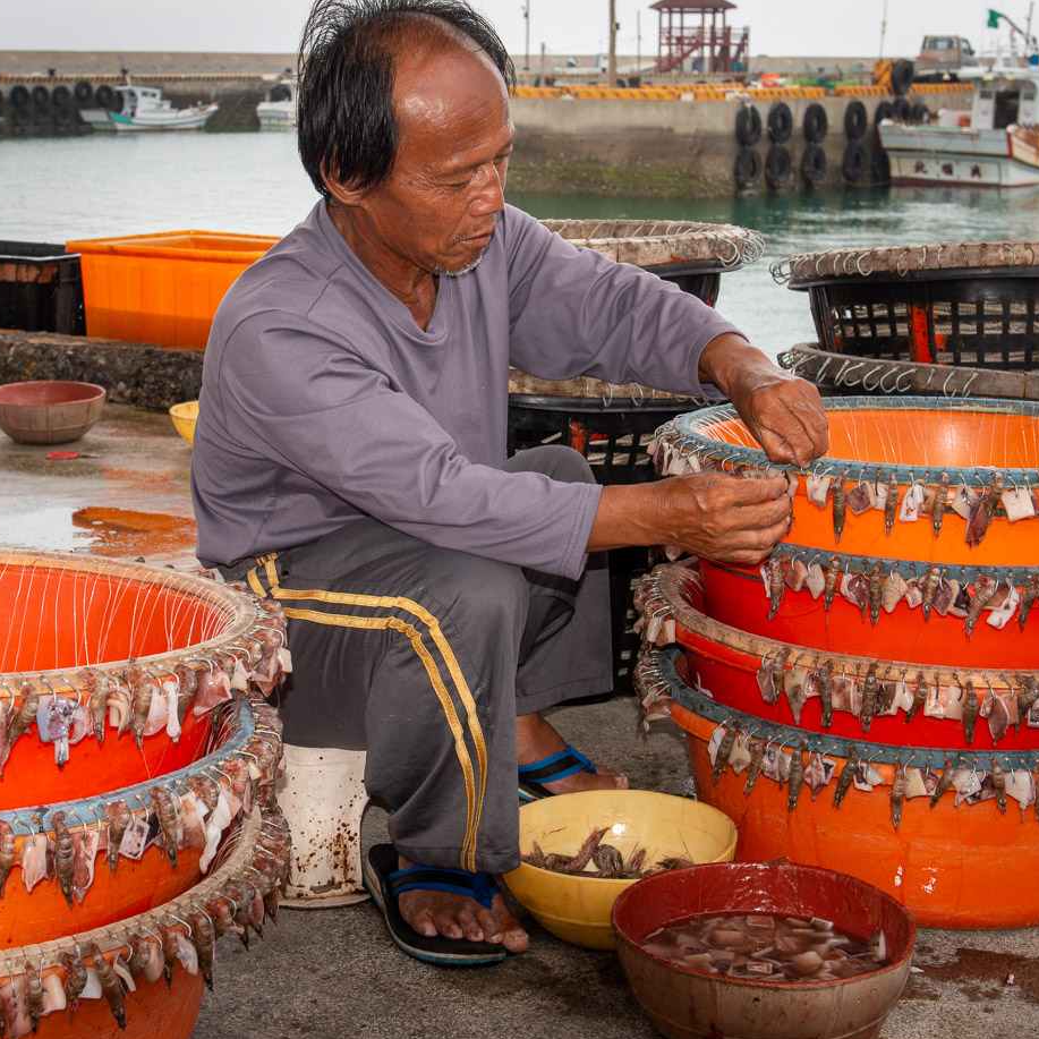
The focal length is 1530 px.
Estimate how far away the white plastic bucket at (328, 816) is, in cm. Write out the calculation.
Opposite edges: (323, 748), (323, 908)
True span ≈ 23.8 cm
Span in the image = 908 − 748 = 160 px
Distance = focal length × true span / span in the image = 1530 × 23.8 / 160 = 227.6 cm
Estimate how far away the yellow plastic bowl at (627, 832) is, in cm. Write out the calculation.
Opposite edges: (519, 842), (736, 842)
True span ≈ 33.2 cm
Span in the image = 736 − 519 = 217 px
Distance = focal length × true span / span in the image = 1530 × 33.2 / 217 = 234.1 cm
